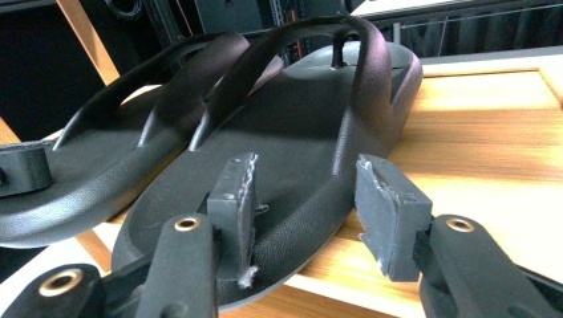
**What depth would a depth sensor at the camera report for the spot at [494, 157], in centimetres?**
Approx. 14.0 centimetres.

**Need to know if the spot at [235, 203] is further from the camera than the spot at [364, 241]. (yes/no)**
No.

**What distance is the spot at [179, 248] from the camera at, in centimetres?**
Approx. 6.0 centimetres.

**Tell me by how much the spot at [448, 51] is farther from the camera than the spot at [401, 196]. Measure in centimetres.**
Approx. 170.4 centimetres.

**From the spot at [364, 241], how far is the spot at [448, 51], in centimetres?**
Approx. 208.1 centimetres.

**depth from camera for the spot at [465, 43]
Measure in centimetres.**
Approx. 172.3 centimetres.

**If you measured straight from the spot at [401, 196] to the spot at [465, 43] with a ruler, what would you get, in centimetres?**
Approx. 209.7 centimetres.

